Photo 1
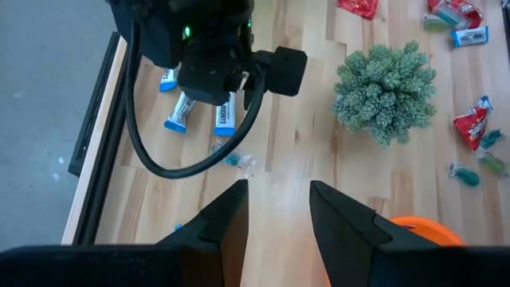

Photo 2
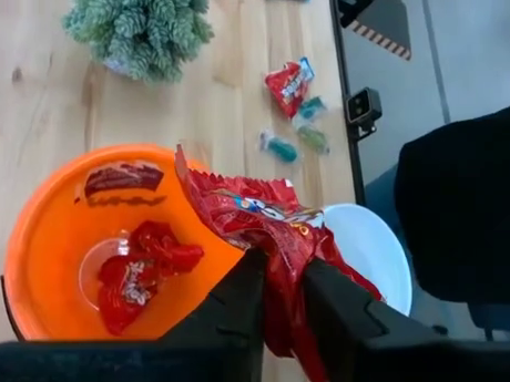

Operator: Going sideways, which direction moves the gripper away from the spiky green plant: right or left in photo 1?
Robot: Left
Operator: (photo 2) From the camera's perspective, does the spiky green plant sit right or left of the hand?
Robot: Left
